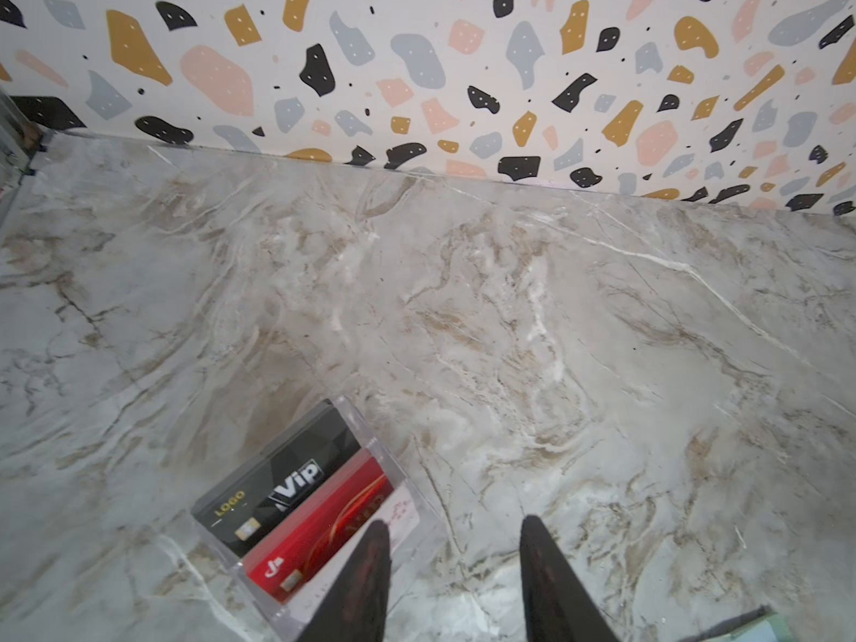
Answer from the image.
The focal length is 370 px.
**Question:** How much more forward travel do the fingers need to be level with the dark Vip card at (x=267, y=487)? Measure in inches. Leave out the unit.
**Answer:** 3.6

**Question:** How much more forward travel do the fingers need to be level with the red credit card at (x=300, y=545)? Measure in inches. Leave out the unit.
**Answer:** 3.0

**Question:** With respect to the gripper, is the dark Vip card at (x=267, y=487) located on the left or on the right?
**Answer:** left

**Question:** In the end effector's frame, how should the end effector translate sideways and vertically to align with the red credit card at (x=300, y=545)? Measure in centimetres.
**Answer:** left 8.6, then down 10.7

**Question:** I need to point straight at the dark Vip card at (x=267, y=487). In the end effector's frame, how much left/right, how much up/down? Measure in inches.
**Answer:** left 4.1, then down 3.2

